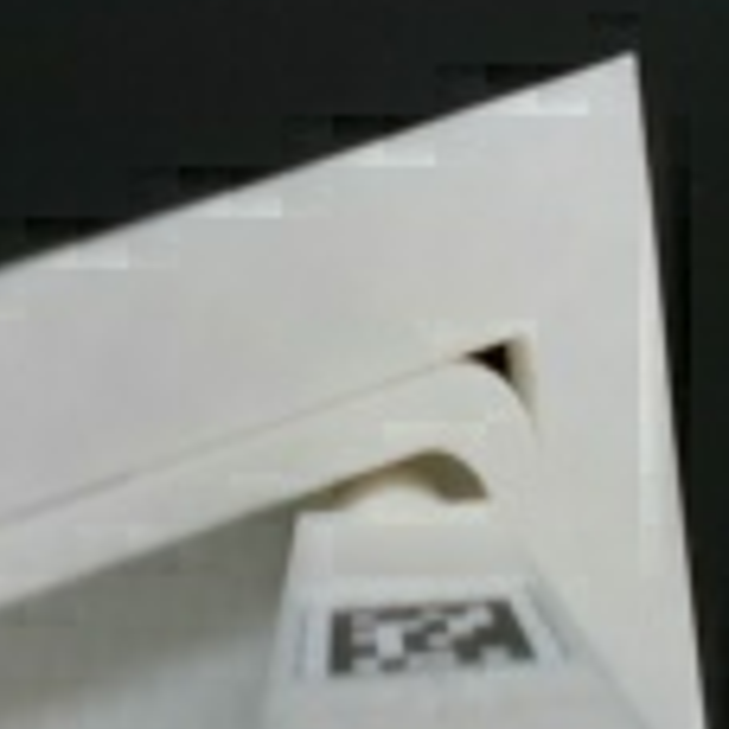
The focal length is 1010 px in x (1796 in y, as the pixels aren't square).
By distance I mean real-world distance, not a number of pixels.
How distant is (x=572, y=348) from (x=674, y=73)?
45 millimetres

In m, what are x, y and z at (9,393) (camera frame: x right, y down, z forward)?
(-0.053, 0.002, 0.154)

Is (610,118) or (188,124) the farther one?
(188,124)

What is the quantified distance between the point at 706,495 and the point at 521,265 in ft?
0.178

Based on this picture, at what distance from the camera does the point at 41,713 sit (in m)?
0.183

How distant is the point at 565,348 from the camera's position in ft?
0.506

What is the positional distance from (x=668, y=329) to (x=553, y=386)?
0.039 meters

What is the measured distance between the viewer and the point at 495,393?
0.507ft

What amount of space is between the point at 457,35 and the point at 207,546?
0.068 m

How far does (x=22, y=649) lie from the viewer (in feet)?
0.596

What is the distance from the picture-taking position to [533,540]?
0.156m

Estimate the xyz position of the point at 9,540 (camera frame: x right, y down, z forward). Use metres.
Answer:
(-0.054, 0.015, 0.155)

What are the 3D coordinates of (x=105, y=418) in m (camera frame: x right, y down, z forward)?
(-0.039, 0.005, 0.154)

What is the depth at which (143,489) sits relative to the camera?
0.155 meters

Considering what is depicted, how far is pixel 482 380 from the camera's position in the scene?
154 mm

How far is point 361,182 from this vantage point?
6.01 inches

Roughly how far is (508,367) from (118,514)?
6.1 centimetres

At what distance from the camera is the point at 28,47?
0.178 m

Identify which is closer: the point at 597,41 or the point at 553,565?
the point at 553,565

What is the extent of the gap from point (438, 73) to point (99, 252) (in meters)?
0.062

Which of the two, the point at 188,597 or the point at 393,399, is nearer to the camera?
the point at 393,399
